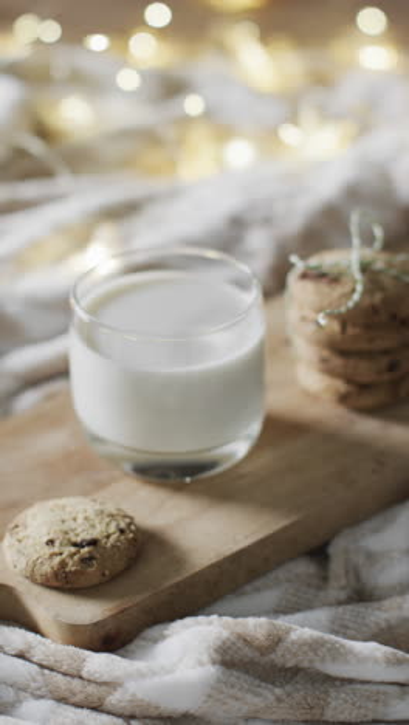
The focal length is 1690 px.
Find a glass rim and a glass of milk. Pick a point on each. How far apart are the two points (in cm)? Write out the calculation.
Glass rim: at (161, 254), depth ≈ 73.1 cm
Glass of milk: at (169, 361), depth ≈ 67.1 cm
Offset across the image ≈ 4.6 cm
Depth offset = 73.1 − 67.1 = 6.0 cm
Distance = √(offset across the image² + depth offset²) = √(4.6² + 6.0²) = 7.6 cm
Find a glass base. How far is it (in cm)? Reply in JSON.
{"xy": [177, 460], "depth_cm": 69.8}
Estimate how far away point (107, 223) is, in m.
0.908
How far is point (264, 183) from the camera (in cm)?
93.1
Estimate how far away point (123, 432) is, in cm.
69.1
